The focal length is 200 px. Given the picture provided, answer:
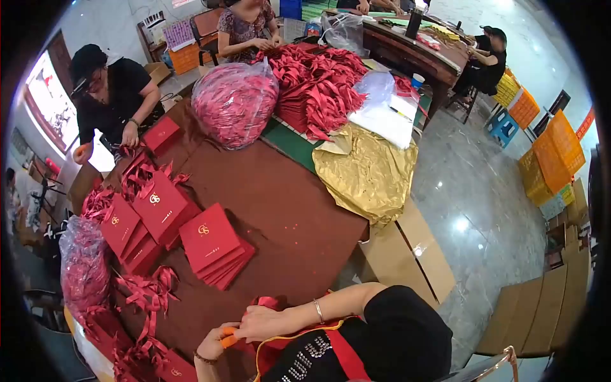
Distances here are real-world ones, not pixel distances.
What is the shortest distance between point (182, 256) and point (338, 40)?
140.3 centimetres

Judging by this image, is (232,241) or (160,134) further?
(160,134)

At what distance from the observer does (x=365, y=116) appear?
69.5 centimetres

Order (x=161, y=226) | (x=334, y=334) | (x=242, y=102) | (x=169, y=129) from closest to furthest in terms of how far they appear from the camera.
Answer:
(x=334, y=334)
(x=161, y=226)
(x=242, y=102)
(x=169, y=129)

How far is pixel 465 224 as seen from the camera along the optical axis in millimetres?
1123

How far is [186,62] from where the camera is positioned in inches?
72.39

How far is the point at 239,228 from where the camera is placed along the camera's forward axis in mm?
489

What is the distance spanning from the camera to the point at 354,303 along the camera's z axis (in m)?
0.326

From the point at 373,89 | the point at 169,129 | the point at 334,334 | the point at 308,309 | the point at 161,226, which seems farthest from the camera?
the point at 373,89

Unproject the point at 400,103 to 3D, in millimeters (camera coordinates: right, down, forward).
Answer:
(435, -417, 758)

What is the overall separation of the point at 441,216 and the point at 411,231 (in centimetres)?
61.2

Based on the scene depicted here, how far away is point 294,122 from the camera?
64.3 cm

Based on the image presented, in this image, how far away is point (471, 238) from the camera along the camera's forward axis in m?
1.049

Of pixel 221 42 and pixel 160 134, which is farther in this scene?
pixel 221 42

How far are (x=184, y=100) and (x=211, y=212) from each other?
2.372 feet

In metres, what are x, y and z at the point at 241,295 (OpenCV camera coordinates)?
(-0.159, 0.252, 0.418)

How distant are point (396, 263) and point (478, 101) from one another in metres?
3.299

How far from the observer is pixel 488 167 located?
1.383 meters

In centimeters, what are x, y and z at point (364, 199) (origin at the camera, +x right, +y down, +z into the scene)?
(17.0, 1.6, 55.1)

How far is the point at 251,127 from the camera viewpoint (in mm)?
590

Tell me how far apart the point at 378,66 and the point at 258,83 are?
91.1cm

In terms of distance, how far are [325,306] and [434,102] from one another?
4.070ft
